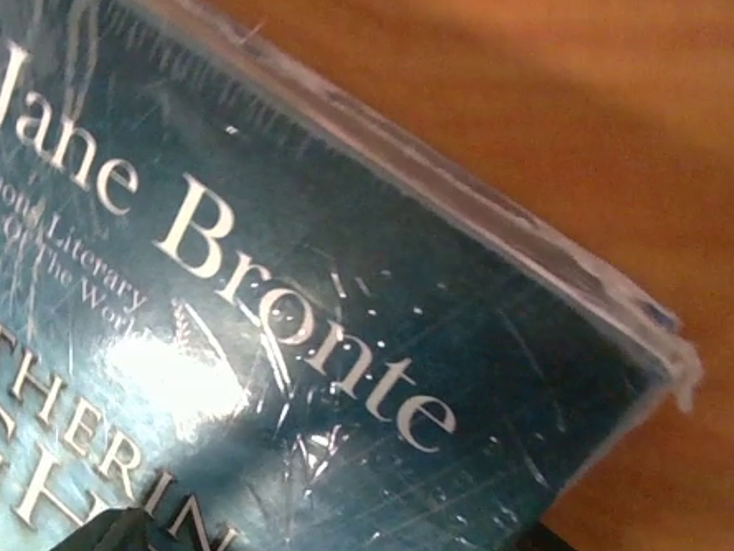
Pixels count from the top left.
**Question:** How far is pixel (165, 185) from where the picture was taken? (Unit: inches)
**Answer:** 3.2 inches

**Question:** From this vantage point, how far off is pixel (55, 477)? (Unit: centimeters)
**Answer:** 9.5 centimeters

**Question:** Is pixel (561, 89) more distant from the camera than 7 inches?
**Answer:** no

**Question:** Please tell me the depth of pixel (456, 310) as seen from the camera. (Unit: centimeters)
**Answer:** 7.4 centimeters

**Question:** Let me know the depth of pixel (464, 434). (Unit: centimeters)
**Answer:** 7.6 centimeters

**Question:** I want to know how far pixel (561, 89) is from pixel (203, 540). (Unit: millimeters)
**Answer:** 77 millimeters

